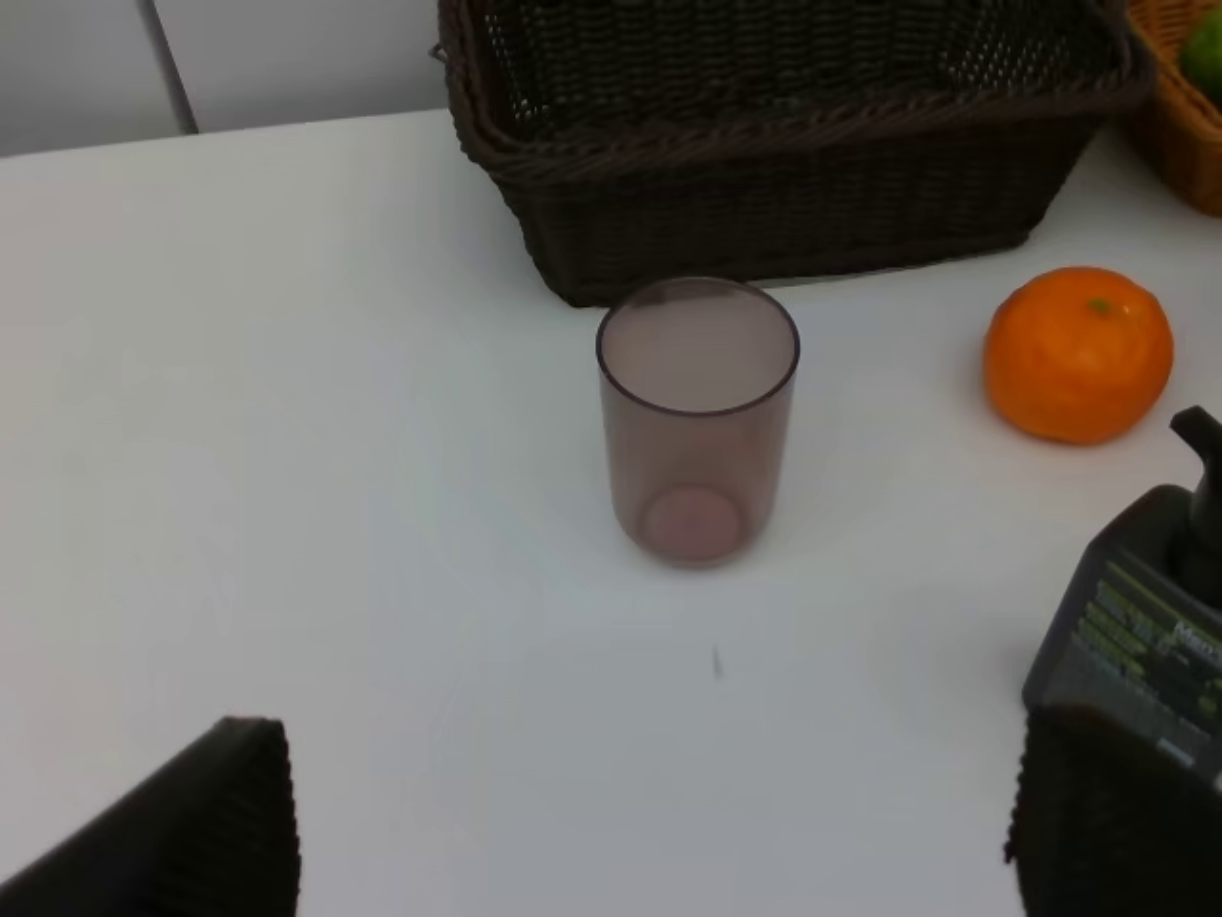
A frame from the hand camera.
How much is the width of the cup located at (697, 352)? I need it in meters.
Approx. 0.064 m.

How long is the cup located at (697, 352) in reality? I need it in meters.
Approx. 0.109 m.

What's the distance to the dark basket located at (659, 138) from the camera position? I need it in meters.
Approx. 0.467 m.

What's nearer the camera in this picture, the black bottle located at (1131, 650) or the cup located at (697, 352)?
The black bottle.

